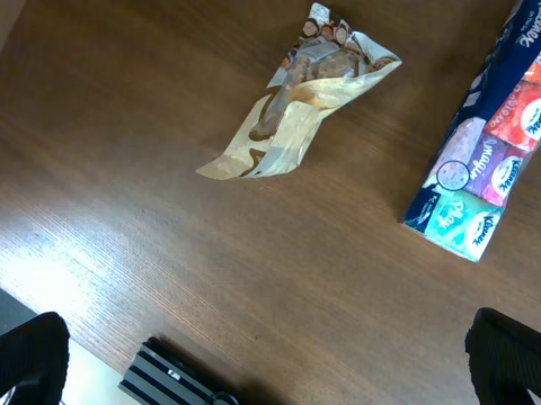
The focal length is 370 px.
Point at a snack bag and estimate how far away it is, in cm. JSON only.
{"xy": [335, 65], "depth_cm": 33.3}
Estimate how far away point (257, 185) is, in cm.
41.0
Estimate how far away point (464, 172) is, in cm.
32.1
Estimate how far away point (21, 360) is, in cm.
7.7
